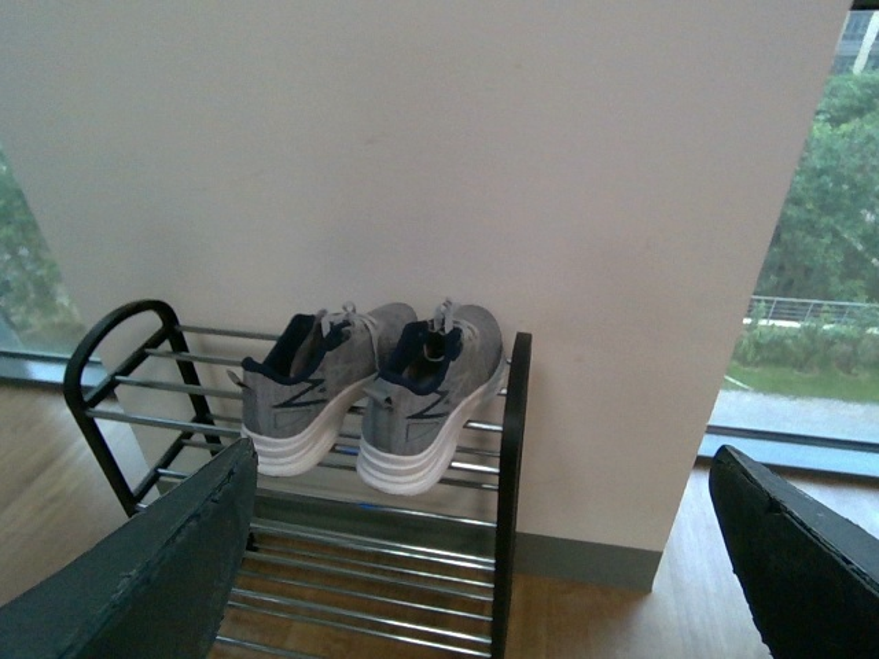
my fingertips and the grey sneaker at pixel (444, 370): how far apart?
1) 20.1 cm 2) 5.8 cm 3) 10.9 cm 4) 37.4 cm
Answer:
4)
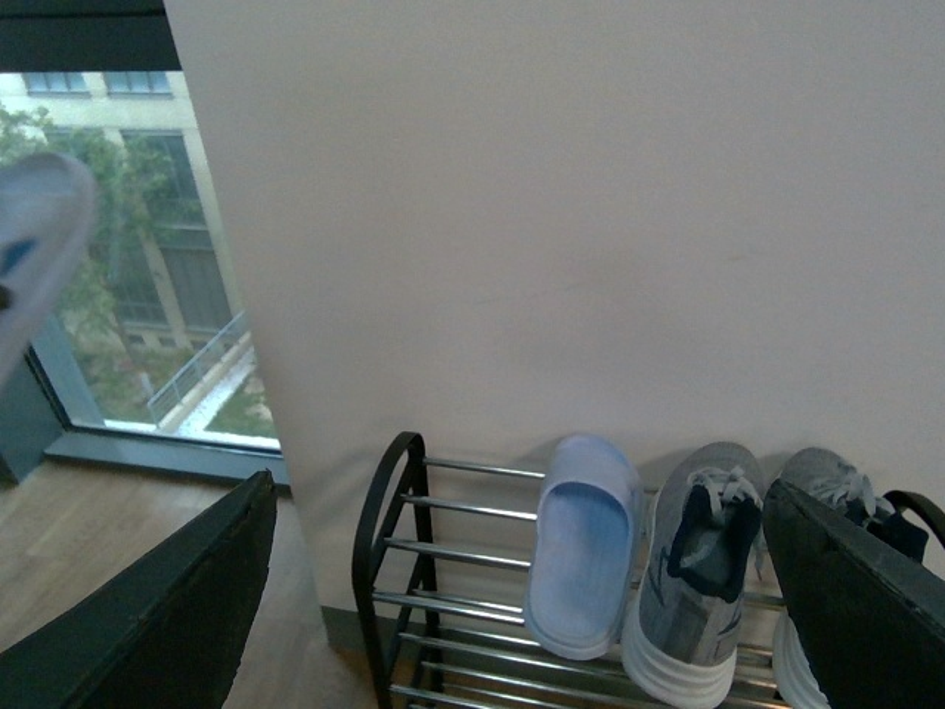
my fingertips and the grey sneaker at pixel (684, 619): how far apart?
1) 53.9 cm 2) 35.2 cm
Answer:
2)
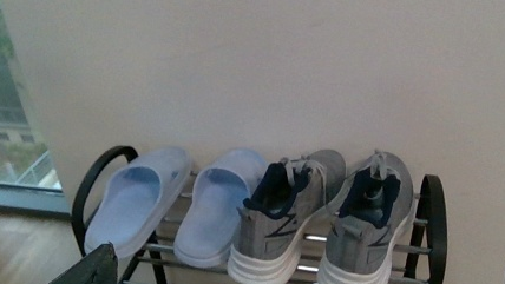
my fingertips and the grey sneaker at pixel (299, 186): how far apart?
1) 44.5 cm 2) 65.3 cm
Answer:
1)
